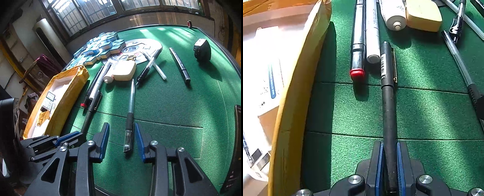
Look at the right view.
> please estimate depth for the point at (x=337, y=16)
21.3cm
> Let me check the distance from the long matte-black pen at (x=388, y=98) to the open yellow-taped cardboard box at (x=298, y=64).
7.4cm
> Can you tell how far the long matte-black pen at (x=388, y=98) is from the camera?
13.6cm
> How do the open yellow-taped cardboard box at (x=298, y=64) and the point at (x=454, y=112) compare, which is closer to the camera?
The open yellow-taped cardboard box at (x=298, y=64)
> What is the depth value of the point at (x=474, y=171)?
11.0cm
